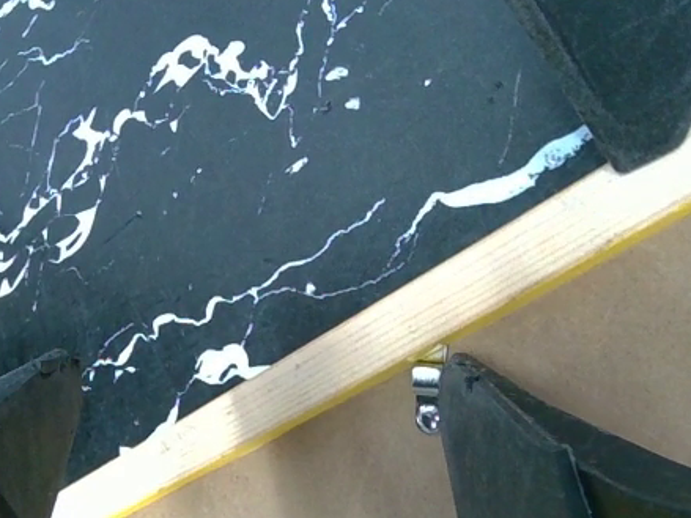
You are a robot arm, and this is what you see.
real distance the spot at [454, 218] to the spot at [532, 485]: 8.9 centimeters.
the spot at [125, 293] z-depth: 23.1 centimeters.
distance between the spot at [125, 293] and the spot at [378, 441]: 11.0 centimeters.
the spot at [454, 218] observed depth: 17.3 centimeters.
